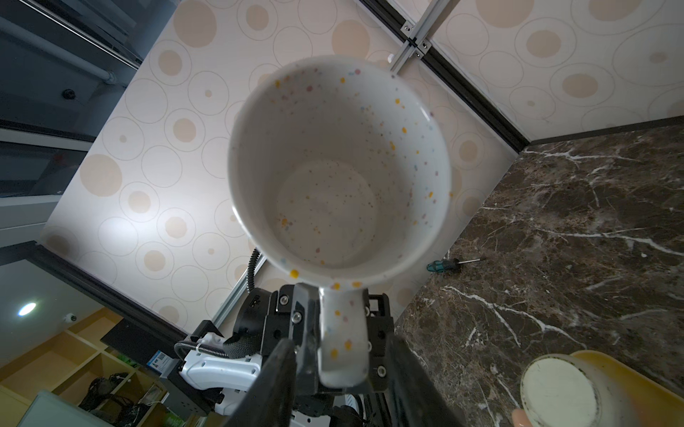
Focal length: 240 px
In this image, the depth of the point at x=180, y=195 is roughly 66.1 cm.
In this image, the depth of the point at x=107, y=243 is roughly 65.9 cm.
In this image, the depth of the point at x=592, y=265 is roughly 36.6 cm.
